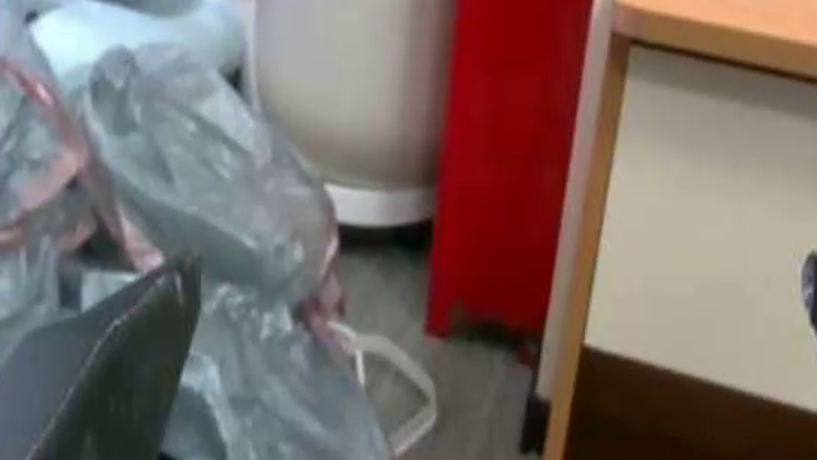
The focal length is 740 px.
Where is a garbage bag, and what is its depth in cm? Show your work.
Pixel: (207, 180)
Edges: (146, 239), (263, 120)
Apparent size = √((263 - 146)² + (239 - 120)²) = 167 px
Actual size ≈ 18.2 cm
Depth = focal length × actual size / apparent size = 740 × 18.2 / 167 = 80.6 cm
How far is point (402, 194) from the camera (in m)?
1.179
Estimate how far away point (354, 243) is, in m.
1.217
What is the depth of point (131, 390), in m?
0.100
